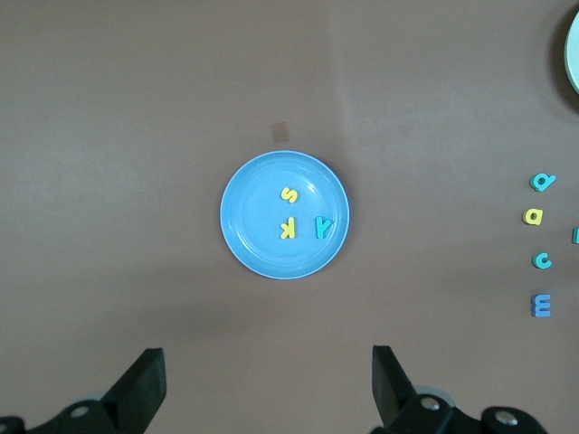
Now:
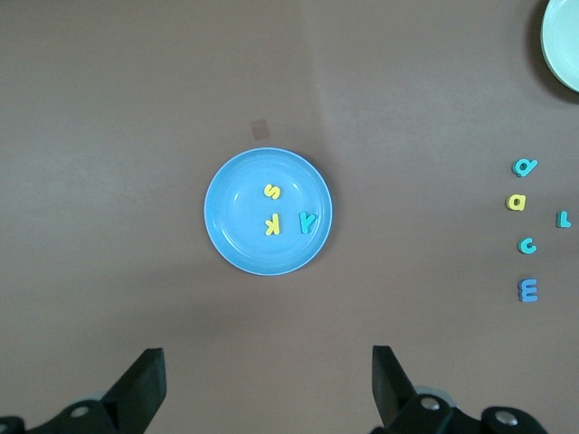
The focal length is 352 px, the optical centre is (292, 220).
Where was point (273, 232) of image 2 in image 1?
[288, 236]
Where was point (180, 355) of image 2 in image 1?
[187, 356]
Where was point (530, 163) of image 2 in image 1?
[548, 178]
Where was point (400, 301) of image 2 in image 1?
[412, 311]
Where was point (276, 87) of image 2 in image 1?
[298, 90]
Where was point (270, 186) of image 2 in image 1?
[288, 190]
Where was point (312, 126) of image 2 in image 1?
[332, 131]
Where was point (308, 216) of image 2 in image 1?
[324, 221]
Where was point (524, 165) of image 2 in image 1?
[542, 179]
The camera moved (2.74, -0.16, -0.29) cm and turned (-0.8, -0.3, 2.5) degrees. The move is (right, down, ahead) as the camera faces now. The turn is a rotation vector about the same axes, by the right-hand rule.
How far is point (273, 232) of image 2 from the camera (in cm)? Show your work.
Match in image 1: (288, 236)
Lens distortion: small
Corrected for the turn = (288, 236) rotated by (0.8, 0.3, -2.5) degrees = (290, 231)
Shift in x = 290 − 273 = 17 px
Pixels from centre = 290 − 292 = -2 px
Depth = (focal length × move right − pixels from centre × move ahead) ÷ shift = (352 × 2.74 − (-2) × (-0.29)) ÷ 17 = (964.48 − 0.58) ÷ 17 = 963.9 ÷ 17 = 56.7 cm
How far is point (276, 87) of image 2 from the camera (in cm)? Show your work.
Match in image 1: (298, 90)
Lens distortion: small
Corrected for the turn = (298, 90) rotated by (0.8, 0.3, -2.5) degrees = (294, 84)
Shift in x = 294 − 276 = 18 px
Pixels from centre = 294 − 292 = 2 px
Depth = (focal length × move right − pixels from centre × move ahead) ÷ shift = (352 × 2.74 − 2 × (-0.29)) ÷ 18 = (964.48 − (-0.58)) ÷ 18 = 965.06 ÷ 18 = 53.6 cm
